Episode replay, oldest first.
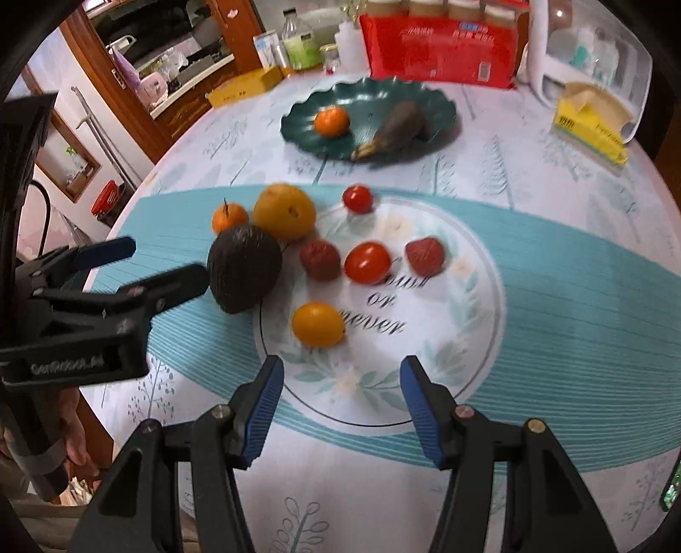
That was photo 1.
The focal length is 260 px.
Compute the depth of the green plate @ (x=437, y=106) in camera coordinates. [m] Approx. 0.277m
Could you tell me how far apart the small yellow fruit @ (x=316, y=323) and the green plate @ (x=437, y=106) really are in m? Approx. 0.336m
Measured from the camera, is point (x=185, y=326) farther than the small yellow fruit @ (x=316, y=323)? Yes
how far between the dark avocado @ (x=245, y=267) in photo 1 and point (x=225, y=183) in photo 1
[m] Approx. 0.207m
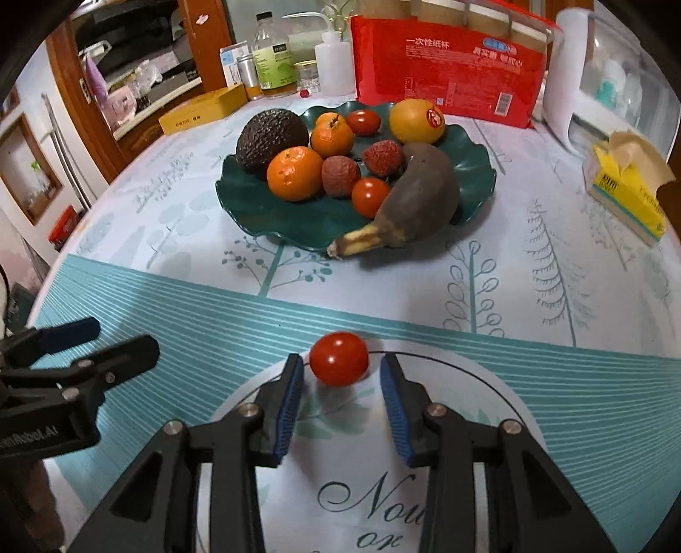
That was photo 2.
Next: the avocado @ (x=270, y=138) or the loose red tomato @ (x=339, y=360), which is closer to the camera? The loose red tomato
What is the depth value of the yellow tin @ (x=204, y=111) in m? Approx. 0.355m
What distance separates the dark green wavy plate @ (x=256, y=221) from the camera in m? Approx. 0.165m
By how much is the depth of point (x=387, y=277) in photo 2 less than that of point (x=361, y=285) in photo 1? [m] 0.049m
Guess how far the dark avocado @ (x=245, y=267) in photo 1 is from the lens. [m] Approx. 0.178m
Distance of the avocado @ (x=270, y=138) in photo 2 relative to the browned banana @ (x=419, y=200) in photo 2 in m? Approx. 0.141m
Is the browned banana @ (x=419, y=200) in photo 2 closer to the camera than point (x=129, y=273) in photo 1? Yes
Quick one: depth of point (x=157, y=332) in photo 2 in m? Approx. 0.151m
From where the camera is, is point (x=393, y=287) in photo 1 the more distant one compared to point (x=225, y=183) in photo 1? No
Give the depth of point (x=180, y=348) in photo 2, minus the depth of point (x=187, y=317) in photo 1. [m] -0.087m
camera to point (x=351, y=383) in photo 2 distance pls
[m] Approx. 0.116m
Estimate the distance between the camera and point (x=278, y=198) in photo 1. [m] Approx. 0.198m
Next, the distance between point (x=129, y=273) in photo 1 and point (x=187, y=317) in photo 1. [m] Approx. 0.176m
